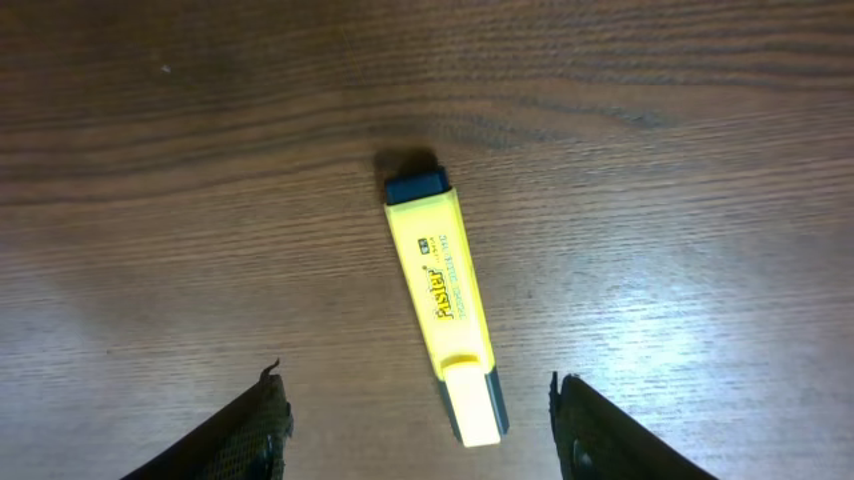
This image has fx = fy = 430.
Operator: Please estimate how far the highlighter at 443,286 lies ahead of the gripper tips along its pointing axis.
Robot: 64 mm more.
